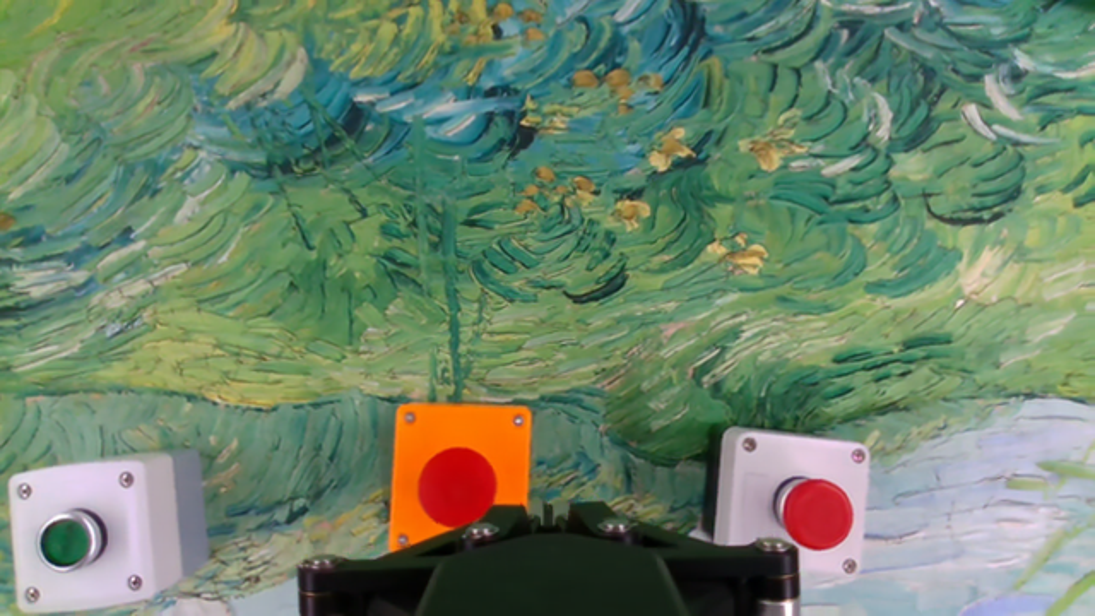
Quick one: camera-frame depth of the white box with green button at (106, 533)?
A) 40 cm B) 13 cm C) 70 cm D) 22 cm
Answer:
A
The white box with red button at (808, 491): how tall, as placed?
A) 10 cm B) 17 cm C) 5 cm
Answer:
A
